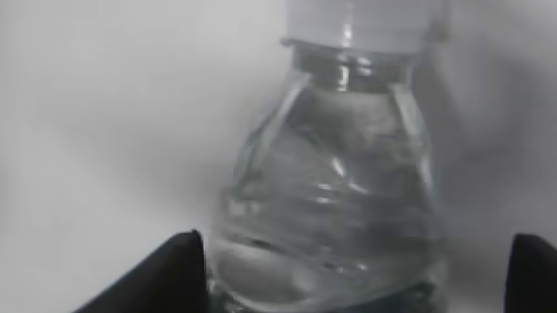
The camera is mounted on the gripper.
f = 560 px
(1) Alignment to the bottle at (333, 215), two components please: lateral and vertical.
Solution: The alignment correction needed for the bottle at (333, 215) in the gripper frame is 0.5 centimeters left and 0.5 centimeters up.
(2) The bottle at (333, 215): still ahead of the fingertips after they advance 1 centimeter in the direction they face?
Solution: yes
